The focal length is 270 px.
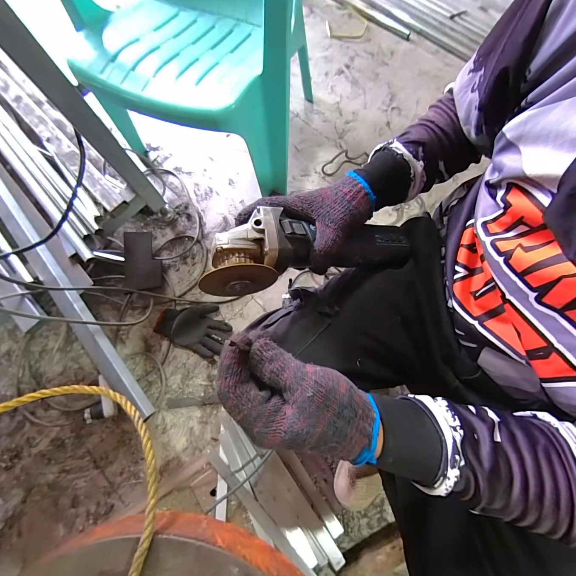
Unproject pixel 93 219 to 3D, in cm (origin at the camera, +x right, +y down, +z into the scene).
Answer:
(-50.6, -17.7, 69.4)

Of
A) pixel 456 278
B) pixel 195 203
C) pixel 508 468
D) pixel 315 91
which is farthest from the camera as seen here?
pixel 315 91

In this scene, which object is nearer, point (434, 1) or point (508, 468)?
point (508, 468)

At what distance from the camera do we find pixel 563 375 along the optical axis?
22.4cm

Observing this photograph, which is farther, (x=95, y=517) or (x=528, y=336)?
(x=95, y=517)

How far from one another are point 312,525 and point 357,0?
183.5 centimetres

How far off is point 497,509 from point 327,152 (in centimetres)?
98.8

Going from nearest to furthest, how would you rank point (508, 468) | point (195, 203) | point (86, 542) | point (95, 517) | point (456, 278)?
point (86, 542) < point (508, 468) < point (456, 278) < point (95, 517) < point (195, 203)

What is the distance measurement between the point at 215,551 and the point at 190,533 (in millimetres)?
21

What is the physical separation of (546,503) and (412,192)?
1.108ft

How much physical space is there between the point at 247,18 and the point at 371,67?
55.3cm

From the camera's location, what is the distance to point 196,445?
70.1 cm

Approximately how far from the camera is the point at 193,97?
2.187ft

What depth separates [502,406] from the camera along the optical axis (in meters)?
0.315

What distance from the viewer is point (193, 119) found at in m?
0.595

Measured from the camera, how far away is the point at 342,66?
104.6cm

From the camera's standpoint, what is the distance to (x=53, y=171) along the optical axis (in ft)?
2.443

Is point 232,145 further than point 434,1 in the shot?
No

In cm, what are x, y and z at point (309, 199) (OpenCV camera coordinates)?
(2.6, -10.7, 32.2)

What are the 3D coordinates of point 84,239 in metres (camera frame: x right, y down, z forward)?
(-0.534, -0.127, 0.698)

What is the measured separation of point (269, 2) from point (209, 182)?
535 mm

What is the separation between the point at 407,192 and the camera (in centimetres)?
35.8

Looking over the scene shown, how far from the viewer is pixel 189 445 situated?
0.703 m
